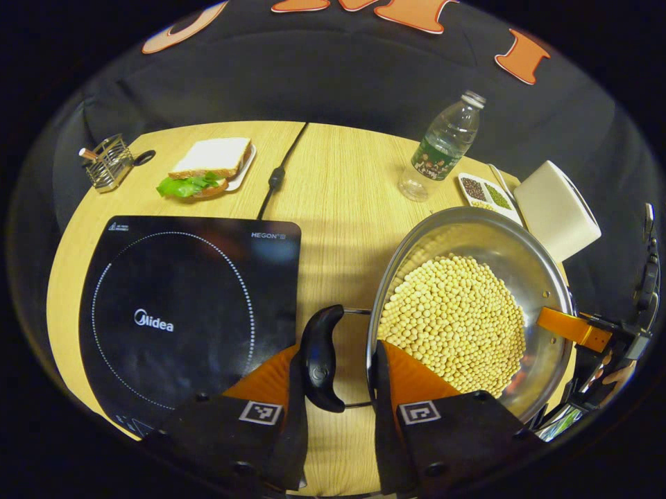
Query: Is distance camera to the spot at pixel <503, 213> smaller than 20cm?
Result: nope
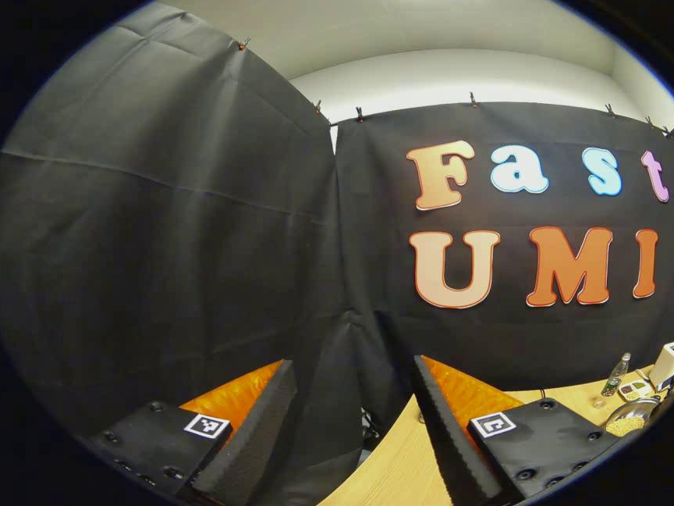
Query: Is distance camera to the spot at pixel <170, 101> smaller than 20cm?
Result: nope
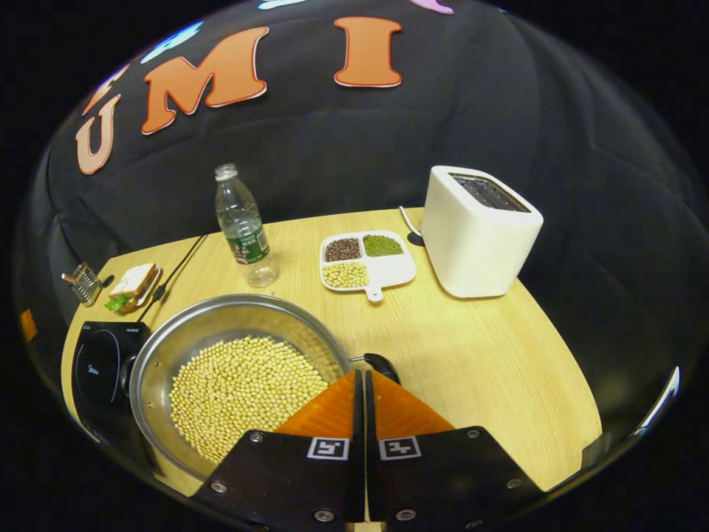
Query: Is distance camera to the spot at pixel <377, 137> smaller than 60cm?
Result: yep
